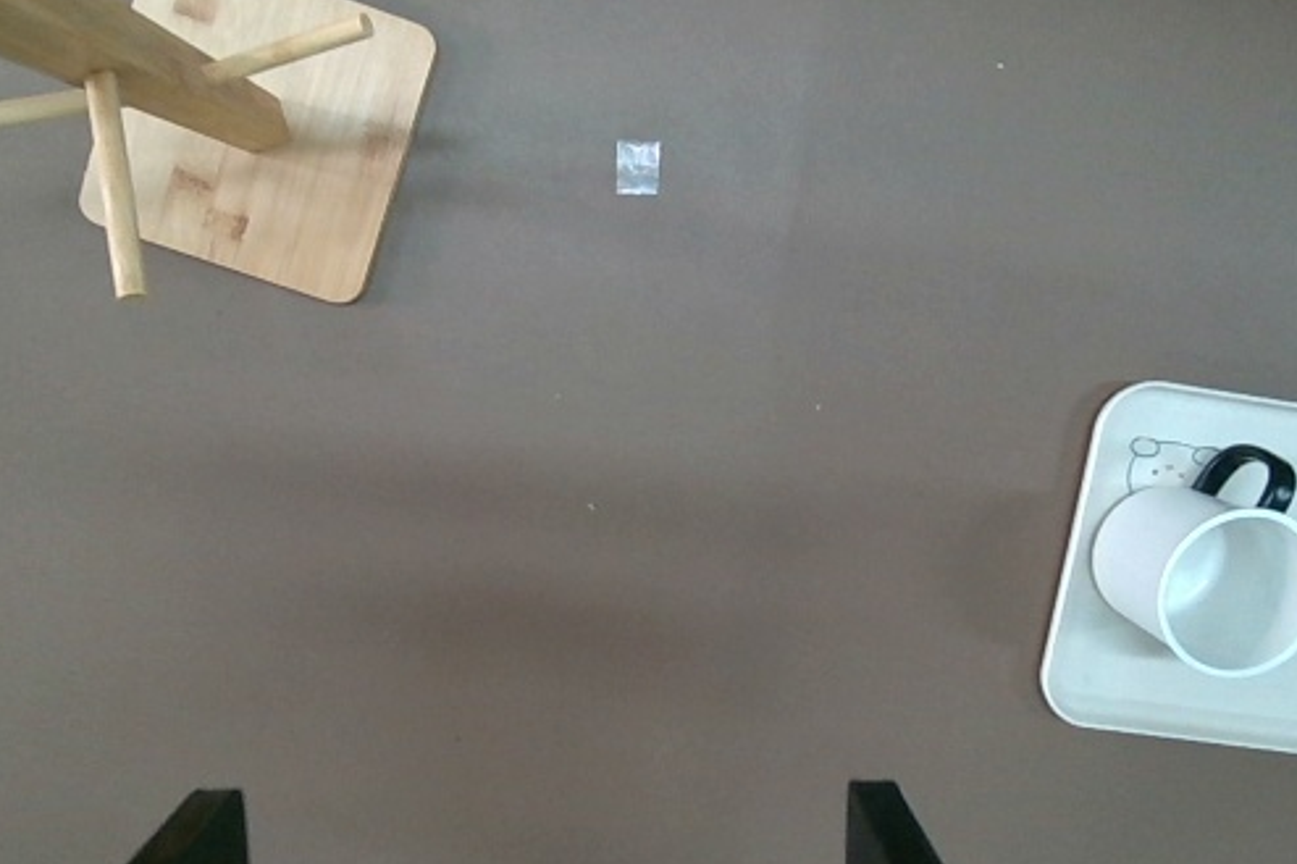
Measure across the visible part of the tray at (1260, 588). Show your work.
Real size ~ 21.9 cm
Opposite edges: (1241, 743), (1284, 402)
Size in pixels = sqrt((1284 - 1241)**2 + (743 - 402)**2) = 344 px
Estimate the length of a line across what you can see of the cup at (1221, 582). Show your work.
Real size ~ 11.2 cm
Opposite edges: (1173, 486), (1266, 671)
Size in pixels = sqrt((1266 - 1173)**2 + (671 - 486)**2) = 207 px
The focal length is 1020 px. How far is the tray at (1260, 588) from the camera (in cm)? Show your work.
Depth = focal length * real size / size in pixels = 1020 * 21.9 / 344 = 64.9 cm
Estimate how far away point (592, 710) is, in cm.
61.9
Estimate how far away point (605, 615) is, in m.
0.610
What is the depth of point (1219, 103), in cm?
58.7
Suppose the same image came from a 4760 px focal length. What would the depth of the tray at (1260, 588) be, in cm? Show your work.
Depth = focal length * real size / size in pixels = 4760 * 21.9 / 344 = 303.0 cm
